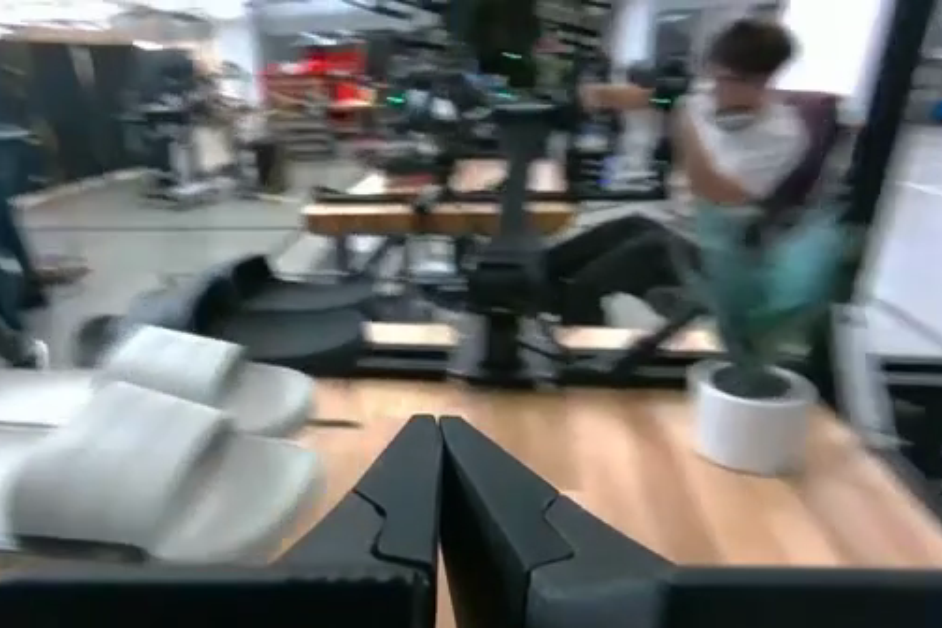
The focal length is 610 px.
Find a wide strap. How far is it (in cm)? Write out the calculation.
Location: (176, 363)
Opposite edges: (117, 349), (231, 376)
Apparent size = √((231 - 117)² + (376 - 349)²) = 117 px
Actual size ≈ 7.5 cm
Depth = focal length × actual size / apparent size = 610 × 7.5 / 117 = 39.1 cm
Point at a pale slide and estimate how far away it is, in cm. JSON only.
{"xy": [148, 479], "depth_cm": 28.4}
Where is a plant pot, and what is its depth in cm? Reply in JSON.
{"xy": [754, 430], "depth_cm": 55.7}
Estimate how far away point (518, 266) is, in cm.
69.0
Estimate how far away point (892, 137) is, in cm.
57.1
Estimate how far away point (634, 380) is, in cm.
73.7
